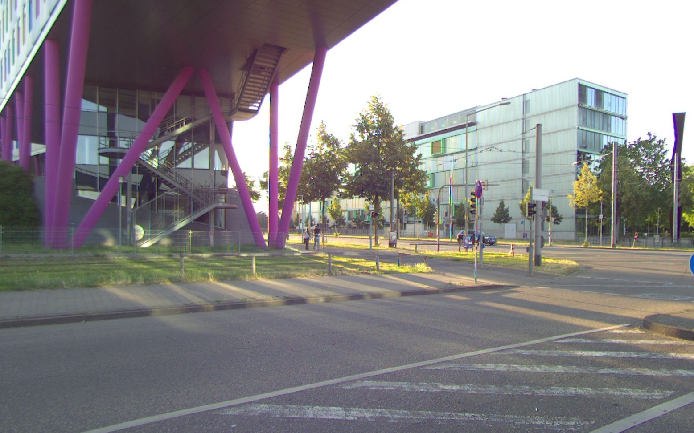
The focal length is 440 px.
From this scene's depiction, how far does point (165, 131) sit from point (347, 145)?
53.6 ft

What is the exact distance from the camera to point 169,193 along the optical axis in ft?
102

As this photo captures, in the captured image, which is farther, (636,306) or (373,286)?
(373,286)

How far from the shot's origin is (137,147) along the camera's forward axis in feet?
93.4

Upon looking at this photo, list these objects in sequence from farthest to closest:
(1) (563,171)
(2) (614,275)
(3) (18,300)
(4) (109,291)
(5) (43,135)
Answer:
(1) (563,171) → (5) (43,135) → (2) (614,275) → (4) (109,291) → (3) (18,300)

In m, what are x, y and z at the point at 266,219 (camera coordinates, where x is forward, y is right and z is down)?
(33.04, -6.05, 0.21)

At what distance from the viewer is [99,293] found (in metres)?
9.68

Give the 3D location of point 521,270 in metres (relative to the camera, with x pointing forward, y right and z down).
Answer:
(17.91, 7.19, 2.16)

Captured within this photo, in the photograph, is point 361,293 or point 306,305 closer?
point 306,305

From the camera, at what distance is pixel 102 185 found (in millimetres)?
27347

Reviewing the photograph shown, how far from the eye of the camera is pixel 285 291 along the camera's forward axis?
1070cm

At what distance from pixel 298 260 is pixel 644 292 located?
13.5 meters

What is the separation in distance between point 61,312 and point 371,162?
102 ft

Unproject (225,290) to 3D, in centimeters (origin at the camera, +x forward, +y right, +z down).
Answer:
(1059, -293, 172)

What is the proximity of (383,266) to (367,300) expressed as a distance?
8076mm

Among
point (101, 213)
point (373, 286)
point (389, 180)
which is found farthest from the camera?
point (389, 180)

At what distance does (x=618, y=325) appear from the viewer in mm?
7342

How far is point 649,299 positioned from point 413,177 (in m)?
30.0

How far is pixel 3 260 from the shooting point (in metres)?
18.2

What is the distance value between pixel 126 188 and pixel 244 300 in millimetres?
24335

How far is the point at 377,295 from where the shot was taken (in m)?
10.9

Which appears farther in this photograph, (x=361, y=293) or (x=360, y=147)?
(x=360, y=147)

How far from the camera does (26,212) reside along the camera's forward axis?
29409mm
